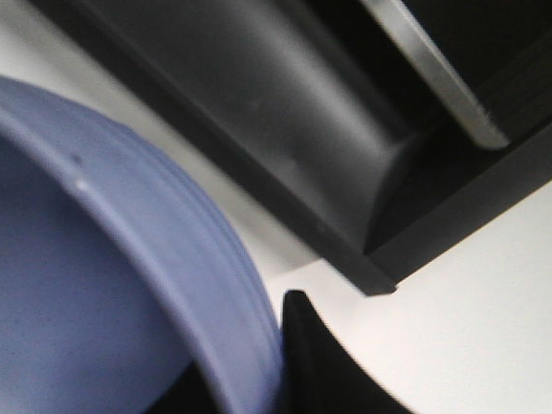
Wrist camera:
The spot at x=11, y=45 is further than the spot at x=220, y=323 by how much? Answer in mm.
The spot at x=11, y=45 is 223 millimetres farther back.
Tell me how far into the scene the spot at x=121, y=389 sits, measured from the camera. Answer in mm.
About 153 millimetres from the camera.
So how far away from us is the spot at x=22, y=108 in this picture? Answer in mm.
The camera is 82 millimetres from the spot at x=22, y=108.
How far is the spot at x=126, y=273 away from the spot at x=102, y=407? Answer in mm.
Approximately 43 millimetres.
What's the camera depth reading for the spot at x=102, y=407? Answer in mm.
Approximately 152 millimetres.
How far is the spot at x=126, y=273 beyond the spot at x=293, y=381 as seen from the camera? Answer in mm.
I'd say 69 millimetres.
